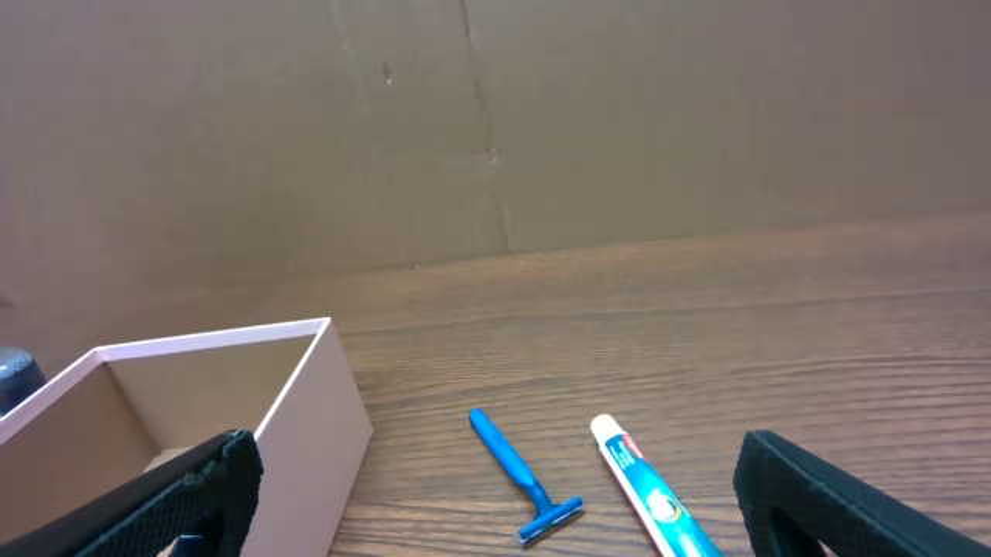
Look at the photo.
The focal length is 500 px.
1. To reach the toothpaste tube from the image centre, should the gripper move towards or away from the image's right edge?
A) towards
B) away from
A
2. To push the toothpaste tube aside, should the gripper travel along the right or left part of the frame?
A) left
B) right
B
